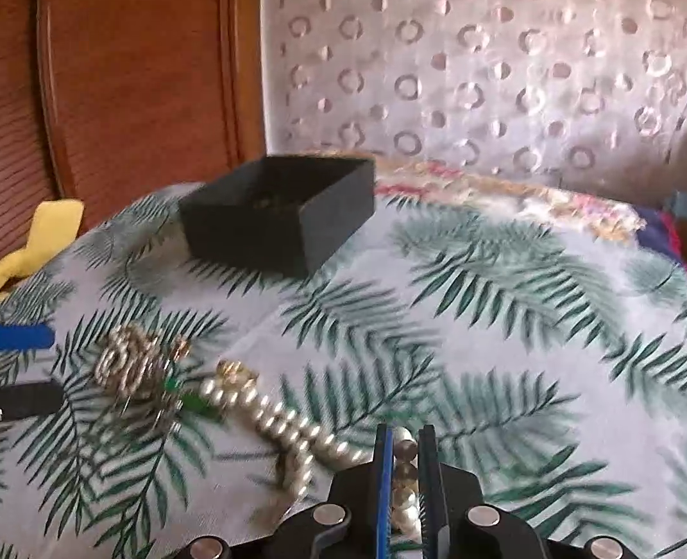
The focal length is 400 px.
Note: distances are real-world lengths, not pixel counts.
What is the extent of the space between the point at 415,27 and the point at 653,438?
2146 millimetres

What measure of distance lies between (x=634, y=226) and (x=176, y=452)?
1.336 meters

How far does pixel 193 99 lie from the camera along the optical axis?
1.178 m

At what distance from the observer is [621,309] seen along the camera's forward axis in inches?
9.19

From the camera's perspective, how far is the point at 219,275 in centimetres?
31.3

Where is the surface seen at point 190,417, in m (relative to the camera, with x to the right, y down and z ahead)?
(-0.085, 0.070, 0.193)

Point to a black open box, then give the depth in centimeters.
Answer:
(279,216), 26.9 centimeters

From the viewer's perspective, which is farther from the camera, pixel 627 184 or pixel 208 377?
pixel 627 184

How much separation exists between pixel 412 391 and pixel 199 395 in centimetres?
11.5

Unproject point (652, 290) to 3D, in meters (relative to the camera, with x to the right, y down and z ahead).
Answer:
(0.247, -0.001, 0.250)

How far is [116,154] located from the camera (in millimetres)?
960

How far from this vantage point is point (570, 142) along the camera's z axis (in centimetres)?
170.8

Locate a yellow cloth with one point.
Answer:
(42, 242)

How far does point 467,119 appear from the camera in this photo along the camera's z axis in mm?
1902

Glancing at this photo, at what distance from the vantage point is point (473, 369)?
203 mm

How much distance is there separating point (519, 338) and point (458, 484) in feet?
0.534

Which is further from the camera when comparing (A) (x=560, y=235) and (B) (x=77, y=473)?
(A) (x=560, y=235)

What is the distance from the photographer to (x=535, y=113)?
1726mm

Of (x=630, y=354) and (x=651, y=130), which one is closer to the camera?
(x=630, y=354)
